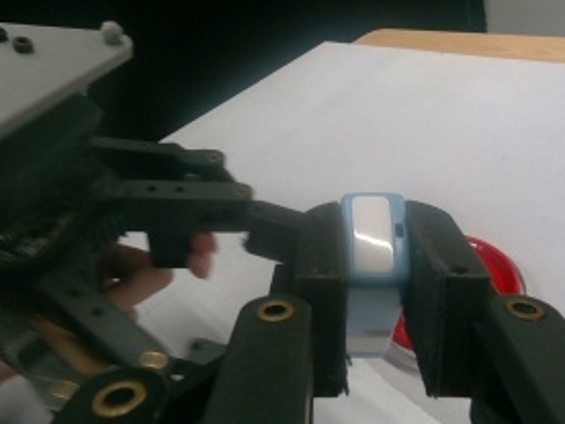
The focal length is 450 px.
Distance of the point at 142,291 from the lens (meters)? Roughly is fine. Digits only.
0.20
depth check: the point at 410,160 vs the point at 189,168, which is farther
point at 410,160
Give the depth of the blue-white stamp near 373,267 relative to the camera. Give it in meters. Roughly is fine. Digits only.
0.09
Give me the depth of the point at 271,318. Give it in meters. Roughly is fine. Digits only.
0.07
